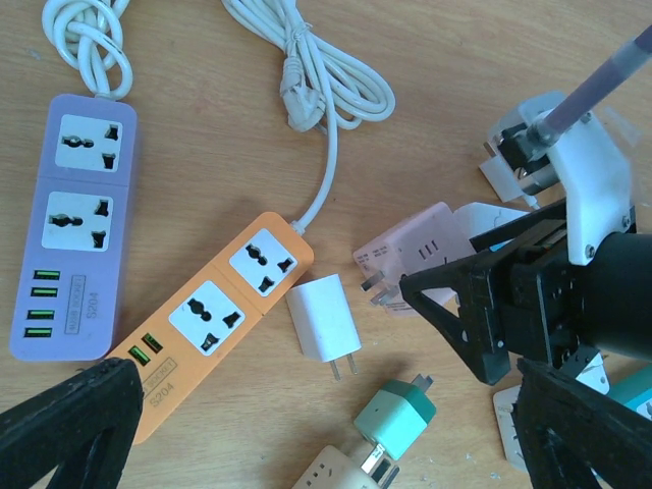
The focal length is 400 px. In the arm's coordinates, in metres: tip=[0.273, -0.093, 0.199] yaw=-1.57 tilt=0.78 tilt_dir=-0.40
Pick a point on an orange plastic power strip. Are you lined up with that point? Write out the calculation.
Orange plastic power strip: at (175, 348)
Going straight down, the gripper lands at: (224, 356)
Gap right in the picture: about -0.032 m
Gap up in the picture: about 0.005 m
Picture right, in the arm's axes = (cos(yaw), sin(yaw)) = (cos(-1.57), sin(-1.57)) = (0.001, -1.000)
Picture up, in the arm's axes = (-sin(yaw), cos(yaw)) = (1.000, 0.001)
Move = gap right * picture right + gap up * picture up = -0.032 * (0.001, -1.000) + 0.005 * (1.000, 0.001) = (0.005, 0.032) m
Target = tip + move = (0.273, -0.093) + (0.005, 0.032) = (0.278, -0.061) m
Length of the move = sqrt(0.005^2 + 0.032^2) = 0.032 m
Lined up (within 0.02 m)? 0.032 >= 0.02, so no
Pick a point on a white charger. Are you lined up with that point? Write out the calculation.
White charger: at (318, 303)
Going straight down, the gripper lands at: (224, 356)
Gap right in the picture: about 0.049 m
Gap up in the picture: about 0.034 m
Picture right, in the arm's axes = (cos(yaw), sin(yaw)) = (cos(-1.57), sin(-1.57)) = (0.001, -1.000)
Picture up, in the arm's axes = (-sin(yaw), cos(yaw)) = (1.000, 0.001)
Move = gap right * picture right + gap up * picture up = 0.049 * (0.001, -1.000) + 0.034 * (1.000, 0.001) = (0.034, -0.049) m
Target = tip + move = (0.273, -0.093) + (0.034, -0.049) = (0.307, -0.142) m
Length of the move = sqrt(0.034^2 + (-0.049)^2) = 0.060 m
Lined up (within 0.02 m)? 0.060 >= 0.02, so no
